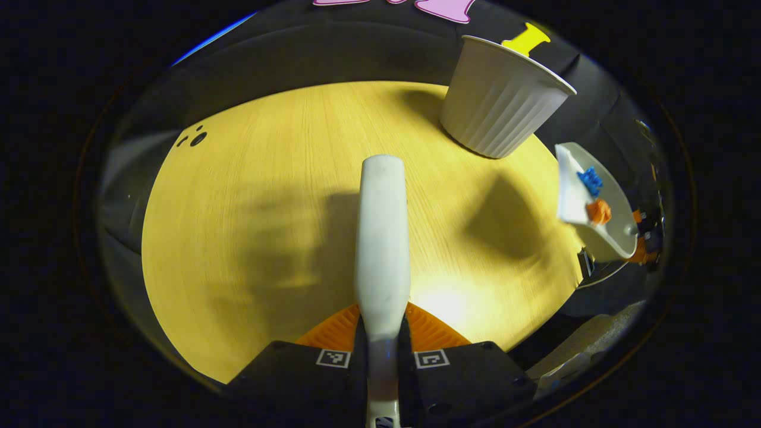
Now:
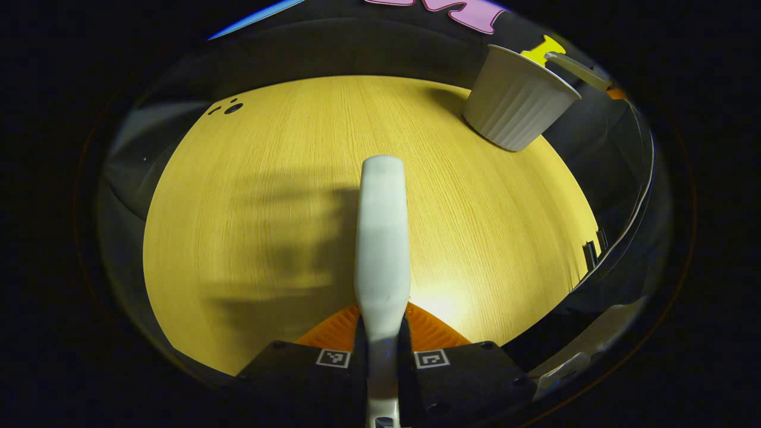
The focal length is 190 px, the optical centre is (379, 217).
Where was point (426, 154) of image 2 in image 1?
hidden
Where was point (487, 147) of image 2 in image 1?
[467, 156]
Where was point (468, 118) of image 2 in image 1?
[445, 124]
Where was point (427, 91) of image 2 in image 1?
[399, 95]
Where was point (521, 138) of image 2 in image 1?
[508, 143]
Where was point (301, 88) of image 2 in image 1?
[265, 105]
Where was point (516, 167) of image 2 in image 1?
[501, 176]
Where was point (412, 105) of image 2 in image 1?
[381, 114]
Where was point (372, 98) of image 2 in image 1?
[337, 111]
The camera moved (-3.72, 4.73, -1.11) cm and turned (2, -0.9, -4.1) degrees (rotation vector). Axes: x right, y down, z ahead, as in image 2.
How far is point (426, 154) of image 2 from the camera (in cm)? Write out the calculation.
In image 1: hidden, so can't triangulate
Depth by eye ~ 22.5 cm
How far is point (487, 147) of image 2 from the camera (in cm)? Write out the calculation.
In image 1: (467, 156)
Lens distortion: too large to triangulate
Depth by eye ~ 25.7 cm
